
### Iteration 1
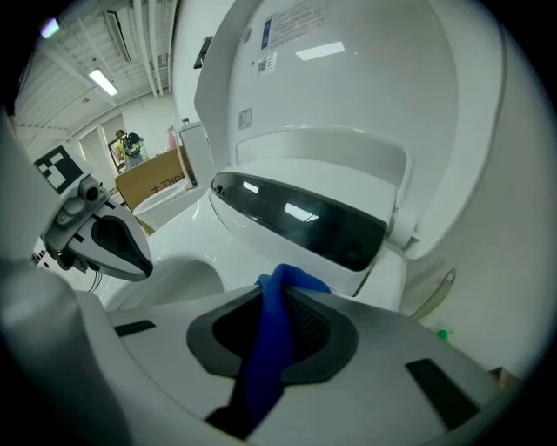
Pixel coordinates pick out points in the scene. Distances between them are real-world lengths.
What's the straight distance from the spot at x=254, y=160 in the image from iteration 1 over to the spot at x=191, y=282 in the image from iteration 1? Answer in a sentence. The spot at x=254, y=160 in the image from iteration 1 and the spot at x=191, y=282 in the image from iteration 1 sit about 0.336 metres from each other.

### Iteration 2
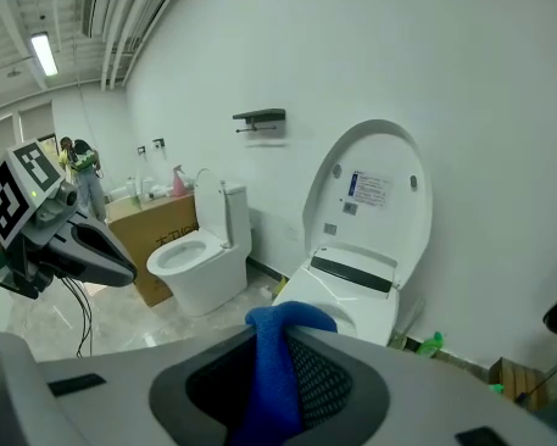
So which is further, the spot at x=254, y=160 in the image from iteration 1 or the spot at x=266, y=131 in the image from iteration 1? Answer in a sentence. Between the spot at x=254, y=160 in the image from iteration 1 and the spot at x=266, y=131 in the image from iteration 1, the one lying at greater depth is the spot at x=254, y=160 in the image from iteration 1.
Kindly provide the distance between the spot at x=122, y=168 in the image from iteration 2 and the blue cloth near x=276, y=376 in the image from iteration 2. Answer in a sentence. The estimated distance from the blue cloth near x=276, y=376 in the image from iteration 2 to the spot at x=122, y=168 in the image from iteration 2 is 4.802 metres.
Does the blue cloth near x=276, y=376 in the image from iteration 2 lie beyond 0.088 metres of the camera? no
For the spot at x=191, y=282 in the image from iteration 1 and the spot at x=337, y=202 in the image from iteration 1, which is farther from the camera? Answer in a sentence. Ranking the spot at x=191, y=282 in the image from iteration 1 and the spot at x=337, y=202 in the image from iteration 1 by depth, the farther comes out as the spot at x=191, y=282 in the image from iteration 1.
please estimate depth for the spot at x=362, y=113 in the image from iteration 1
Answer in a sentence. The spot at x=362, y=113 in the image from iteration 1 appears at a camera distance of 0.098 metres.
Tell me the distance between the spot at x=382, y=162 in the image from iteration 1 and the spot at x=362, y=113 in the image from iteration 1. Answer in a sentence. The direct distance between the spot at x=382, y=162 in the image from iteration 1 and the spot at x=362, y=113 in the image from iteration 1 works out to 0.055 metres.
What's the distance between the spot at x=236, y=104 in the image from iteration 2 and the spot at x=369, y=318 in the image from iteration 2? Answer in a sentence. The distance separating the spot at x=236, y=104 in the image from iteration 2 and the spot at x=369, y=318 in the image from iteration 2 is roughly 1.283 metres.
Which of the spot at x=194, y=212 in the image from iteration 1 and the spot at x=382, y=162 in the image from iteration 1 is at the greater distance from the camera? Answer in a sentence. Given the spot at x=194, y=212 in the image from iteration 1 and the spot at x=382, y=162 in the image from iteration 1, the farther one from the lens is the spot at x=194, y=212 in the image from iteration 1.
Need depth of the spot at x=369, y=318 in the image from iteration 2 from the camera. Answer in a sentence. Relative to the camera, the spot at x=369, y=318 in the image from iteration 2 sits at a depth of 0.511 metres.
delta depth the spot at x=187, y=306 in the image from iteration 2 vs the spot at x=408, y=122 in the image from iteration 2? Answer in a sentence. The range offset of the spot at x=187, y=306 in the image from iteration 2 beyond the spot at x=408, y=122 in the image from iteration 2 is 0.473 metres.
